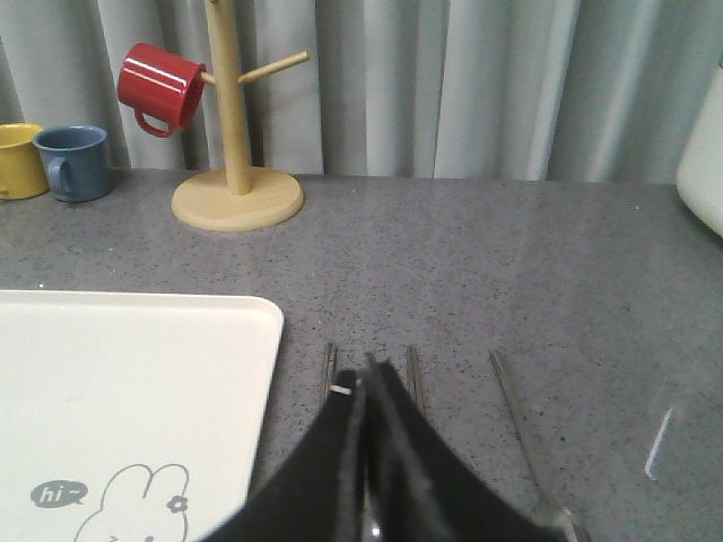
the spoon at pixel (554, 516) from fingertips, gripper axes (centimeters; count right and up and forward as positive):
[11, -18, 16]
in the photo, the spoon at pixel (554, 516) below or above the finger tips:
below
